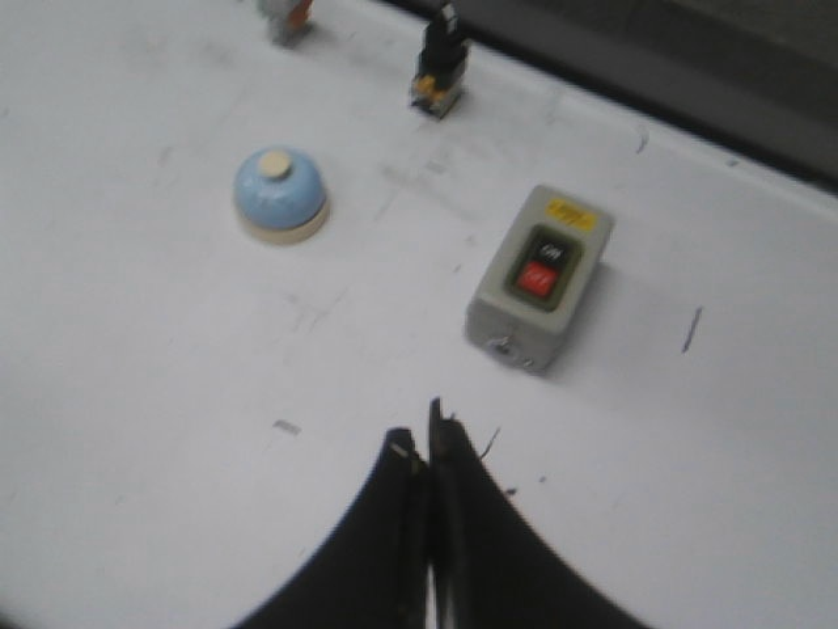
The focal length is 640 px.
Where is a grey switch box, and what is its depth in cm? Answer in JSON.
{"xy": [530, 288], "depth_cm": 36.1}
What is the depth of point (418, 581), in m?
0.078
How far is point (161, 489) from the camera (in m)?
0.340
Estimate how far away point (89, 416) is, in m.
0.357
